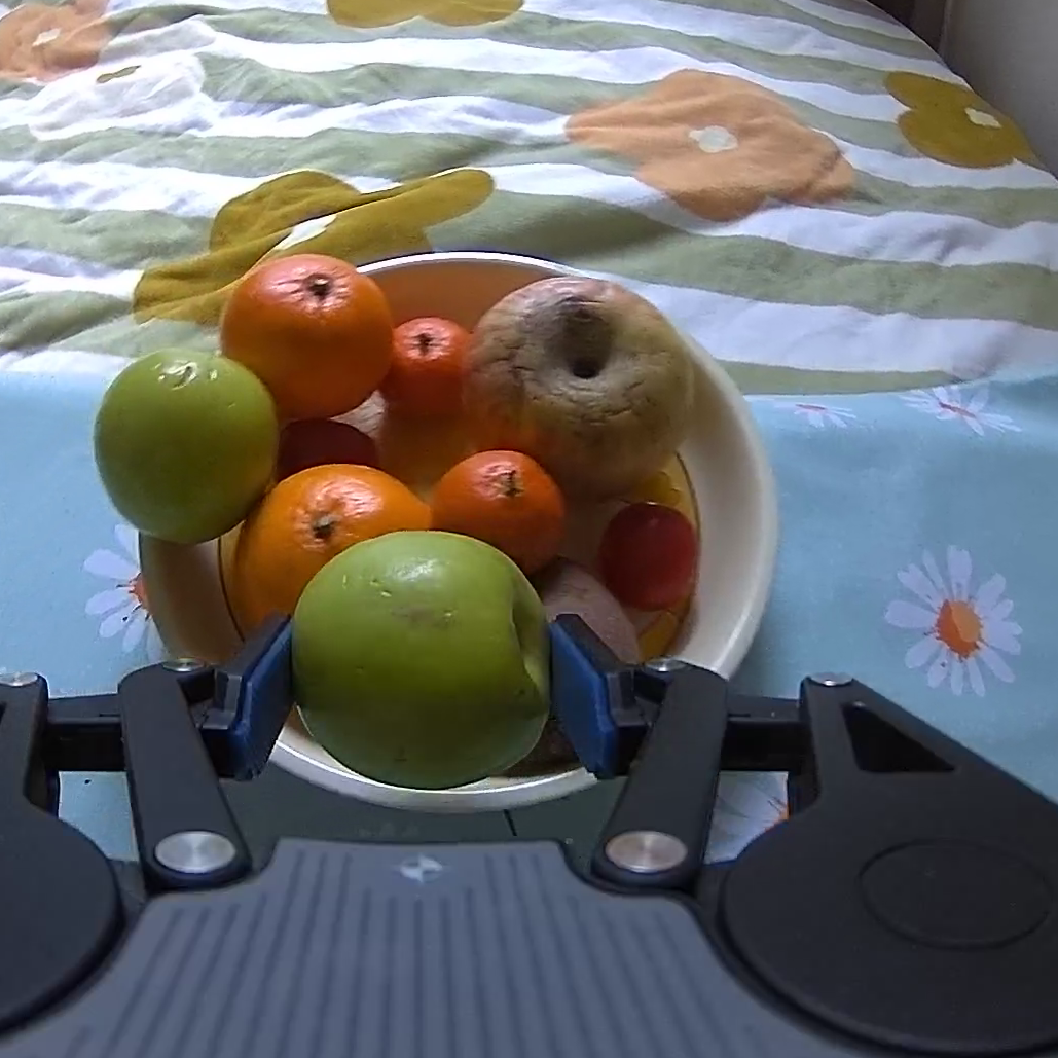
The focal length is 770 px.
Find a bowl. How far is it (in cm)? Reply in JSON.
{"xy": [725, 463], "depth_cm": 23.6}
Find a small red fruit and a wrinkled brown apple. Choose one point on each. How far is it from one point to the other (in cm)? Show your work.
Small red fruit: pixel (651, 546), depth ~ 22.0 cm
Wrinkled brown apple: pixel (576, 370), depth ~ 22.2 cm
Difference across the image ~ 5.7 cm
Depth difference = 22.2 - 22.0 = 0.2 cm
Distance = sqrt(difference across the image**2 + depth difference**2) = sqrt(5.7**2 + 0.2**2) = 5.7 cm
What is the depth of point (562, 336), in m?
0.220
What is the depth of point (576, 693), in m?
0.109
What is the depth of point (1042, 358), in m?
0.471
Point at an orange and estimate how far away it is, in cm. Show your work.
Location: (302, 319)
Opposite edges: (253, 269), (370, 394)
Apparent size = sqrt((370 - 253)**2 + (394 - 269)**2) = 171 px
True size ~ 5.5 cm
Depth = focal length * true size / apparent size = 770 * 5.5 / 171 = 24.8 cm
